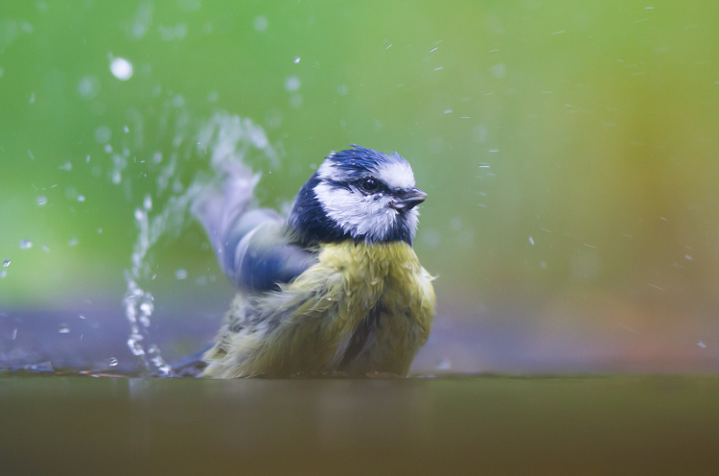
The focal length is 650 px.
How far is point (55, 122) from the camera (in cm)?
17.0
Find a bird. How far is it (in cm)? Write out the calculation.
Pixel: (321, 271)
Endpoints: (202, 376), (413, 180)
Apparent size = sqrt((413 - 202)^2 + (376 - 180)^2) = 288 px
Real size: about 7.0 cm
Distance = focal length * real size / apparent size = 650 * 7.0 / 288 = 15.8 cm
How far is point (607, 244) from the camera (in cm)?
18.1
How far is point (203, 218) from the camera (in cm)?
17.9
